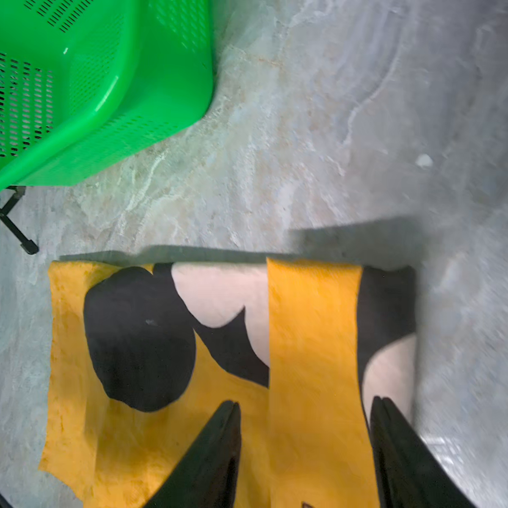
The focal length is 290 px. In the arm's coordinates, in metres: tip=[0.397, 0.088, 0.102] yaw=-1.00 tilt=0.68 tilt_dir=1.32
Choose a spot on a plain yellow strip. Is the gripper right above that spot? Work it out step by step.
Plain yellow strip: pixel (308, 352)
Going straight down, the gripper lands at: (360, 352)
Offset right in the picture ≈ -0.032 m
Offset up in the picture ≈ -0.005 m
Picture right, in the arm's axes = (cos(yaw), sin(yaw)) = (cos(-1.00), sin(-1.00)) = (0.540, -0.841)
Picture up, in the arm's axes = (-sin(yaw), cos(yaw)) = (0.841, 0.540)
Move = offset right × picture right + offset up × picture up = -0.032 × (0.540, -0.841) + (-0.005) × (0.841, 0.540) = (-0.021, 0.024) m
New position = tip + move = (0.397, 0.088) + (-0.021, 0.024) = (0.376, 0.112) m
Distance to move = √((-0.021)² + 0.024²) = 0.032 m
Lined up (within 0.02 m)? 0.032 ≥ 0.02, so no
